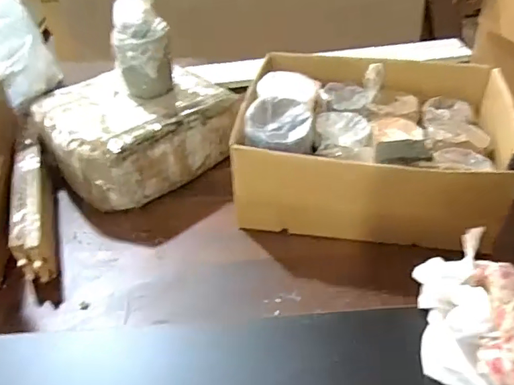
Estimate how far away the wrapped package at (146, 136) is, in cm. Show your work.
Endpoints: (29, 113), (236, 113)
True size ≈ 28.3 cm
Size in pixels = 236 − 29 = 207 px
Focal length ≈ 490 px
Distance from the camera = focal length × true size / size in pixels = 490 × 28.3 / 207 = 67.0 cm
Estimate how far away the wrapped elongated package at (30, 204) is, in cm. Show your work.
Endpoints: (26, 144), (34, 280)
True size ≈ 16.9 cm
Size in pixels = √((34 − 26)² + (280 − 144)²) = 136 px
Distance from the camera = focal length × true size / size in pixels = 490 × 16.9 / 136 = 60.9 cm
